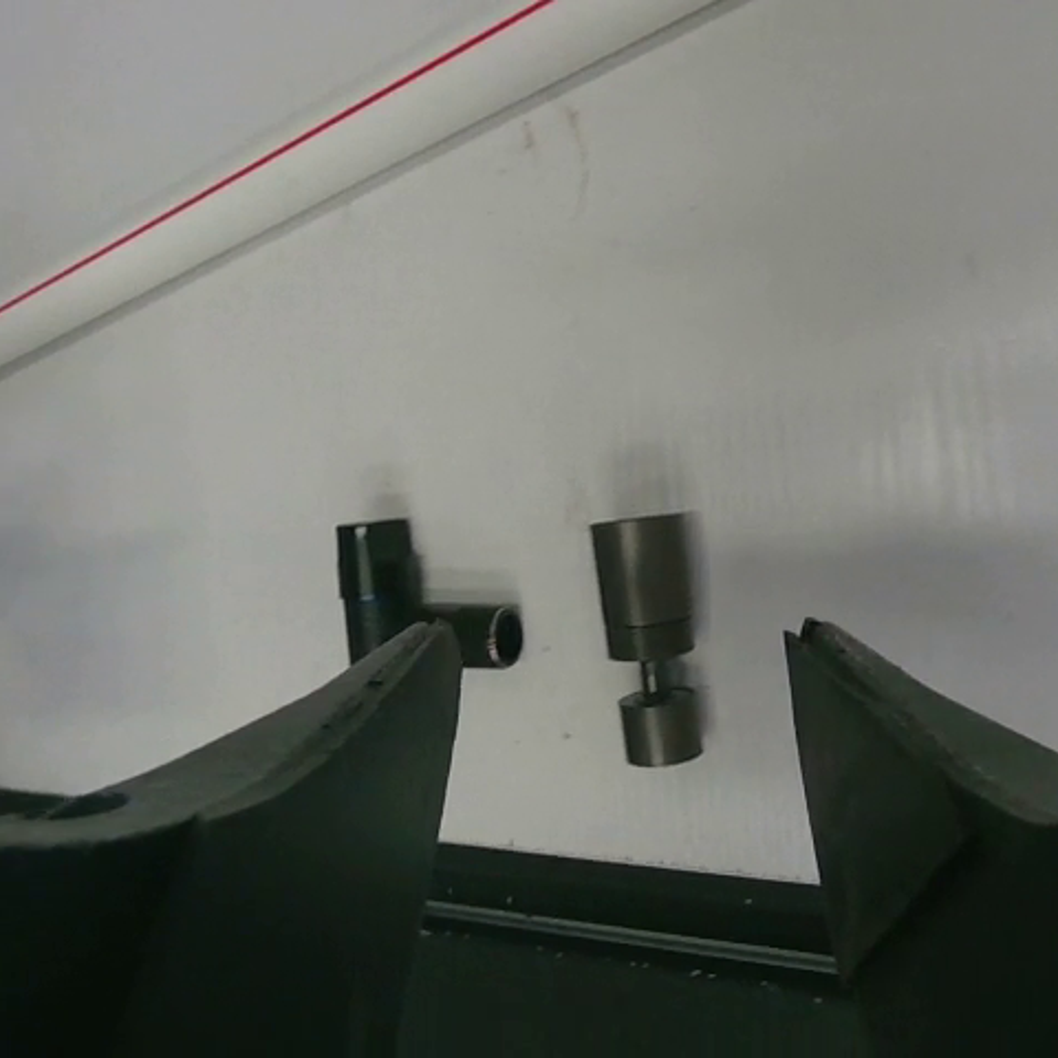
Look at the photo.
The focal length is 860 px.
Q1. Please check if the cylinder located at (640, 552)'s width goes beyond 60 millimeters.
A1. No.

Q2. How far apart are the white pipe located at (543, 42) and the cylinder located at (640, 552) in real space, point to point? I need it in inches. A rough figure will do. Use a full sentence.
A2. The real-world distance between the white pipe located at (543, 42) and the cylinder located at (640, 552) is approximately 6 inches.

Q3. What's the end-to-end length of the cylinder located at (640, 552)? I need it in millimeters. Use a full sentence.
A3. A ruler laid along the cylinder located at (640, 552) would read about 39 millimeters.

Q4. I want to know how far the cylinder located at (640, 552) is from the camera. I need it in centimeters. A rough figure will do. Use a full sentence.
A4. The distance from the camera to the cylinder located at (640, 552) is 23 centimeters.

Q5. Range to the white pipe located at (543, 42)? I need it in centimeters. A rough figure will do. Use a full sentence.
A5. The white pipe located at (543, 42) is at a depth of 25 centimeters.

